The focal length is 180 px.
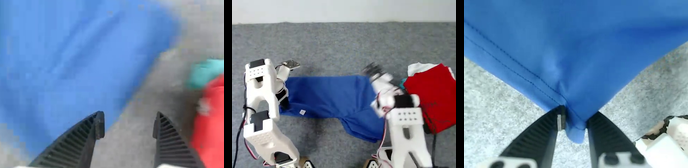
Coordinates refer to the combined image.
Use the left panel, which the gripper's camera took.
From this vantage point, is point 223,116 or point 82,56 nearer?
point 223,116

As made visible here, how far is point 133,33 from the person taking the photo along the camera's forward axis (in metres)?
0.202

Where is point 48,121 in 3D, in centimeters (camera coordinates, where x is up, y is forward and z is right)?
(-4.2, 19.9, -7.2)

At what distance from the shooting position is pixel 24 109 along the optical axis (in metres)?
0.193

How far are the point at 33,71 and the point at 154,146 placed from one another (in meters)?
0.169

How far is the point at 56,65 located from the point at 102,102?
2.60 inches

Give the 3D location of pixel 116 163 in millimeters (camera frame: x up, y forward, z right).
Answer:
(-97, 217, 5)

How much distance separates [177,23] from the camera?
0.209 meters

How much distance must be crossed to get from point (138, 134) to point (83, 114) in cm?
7.2

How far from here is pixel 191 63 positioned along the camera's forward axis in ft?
0.717

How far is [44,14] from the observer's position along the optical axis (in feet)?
0.609

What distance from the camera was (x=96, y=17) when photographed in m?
0.193

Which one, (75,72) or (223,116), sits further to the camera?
(75,72)

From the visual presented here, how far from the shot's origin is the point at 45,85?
0.193 meters

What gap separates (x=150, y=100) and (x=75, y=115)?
0.297 ft

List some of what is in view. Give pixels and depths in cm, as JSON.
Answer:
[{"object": "red shirt", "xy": [218, 124], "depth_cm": 15.1}]

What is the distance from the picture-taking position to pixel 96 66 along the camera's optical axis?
200 mm

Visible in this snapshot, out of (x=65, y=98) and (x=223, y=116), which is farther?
(x=65, y=98)
